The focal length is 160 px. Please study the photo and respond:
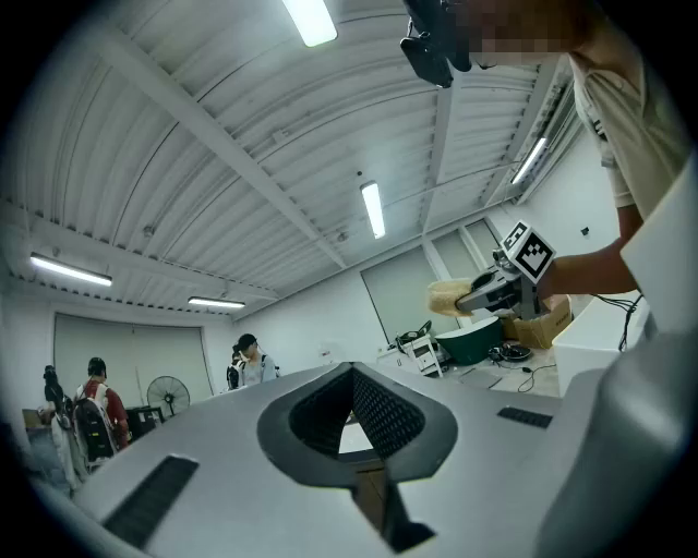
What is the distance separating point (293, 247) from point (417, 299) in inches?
108.77

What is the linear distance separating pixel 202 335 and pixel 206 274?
2.399m

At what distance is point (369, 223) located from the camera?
283.2 cm

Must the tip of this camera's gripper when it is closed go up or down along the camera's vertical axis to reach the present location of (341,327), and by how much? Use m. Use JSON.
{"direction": "down", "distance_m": 1.005}

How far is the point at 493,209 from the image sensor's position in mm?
3256

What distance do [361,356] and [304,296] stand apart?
1.969 meters

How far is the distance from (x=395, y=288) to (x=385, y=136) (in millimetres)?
2917

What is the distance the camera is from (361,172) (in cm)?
175.0

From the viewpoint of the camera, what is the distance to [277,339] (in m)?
3.918

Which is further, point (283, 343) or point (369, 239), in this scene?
point (283, 343)

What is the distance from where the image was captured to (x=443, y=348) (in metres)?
2.788

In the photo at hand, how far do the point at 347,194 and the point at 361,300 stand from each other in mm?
2334

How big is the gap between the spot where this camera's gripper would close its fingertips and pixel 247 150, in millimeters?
1763

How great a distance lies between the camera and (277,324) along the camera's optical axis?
4016 millimetres

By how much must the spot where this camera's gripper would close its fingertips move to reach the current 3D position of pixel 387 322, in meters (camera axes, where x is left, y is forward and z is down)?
(-0.857, 3.392, 0.856)

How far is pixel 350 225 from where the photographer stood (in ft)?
8.829

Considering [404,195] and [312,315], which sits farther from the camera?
[312,315]

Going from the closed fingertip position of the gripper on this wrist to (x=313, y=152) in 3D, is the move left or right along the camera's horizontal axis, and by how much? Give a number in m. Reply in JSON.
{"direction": "left", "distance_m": 0.344}

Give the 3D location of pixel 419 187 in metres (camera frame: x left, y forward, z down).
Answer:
(-1.133, 2.305, -1.488)

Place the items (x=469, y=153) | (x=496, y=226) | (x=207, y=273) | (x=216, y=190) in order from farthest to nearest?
(x=496, y=226), (x=207, y=273), (x=469, y=153), (x=216, y=190)

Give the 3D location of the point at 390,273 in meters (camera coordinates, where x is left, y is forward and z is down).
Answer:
(-0.994, 3.761, -0.182)

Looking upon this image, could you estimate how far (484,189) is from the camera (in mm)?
2773

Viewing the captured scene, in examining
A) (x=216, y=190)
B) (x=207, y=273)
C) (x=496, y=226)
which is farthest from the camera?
(x=496, y=226)

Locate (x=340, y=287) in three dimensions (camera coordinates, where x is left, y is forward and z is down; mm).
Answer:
(179, 3880, 152)

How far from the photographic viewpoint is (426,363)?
101.58 inches

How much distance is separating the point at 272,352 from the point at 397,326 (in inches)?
126.33
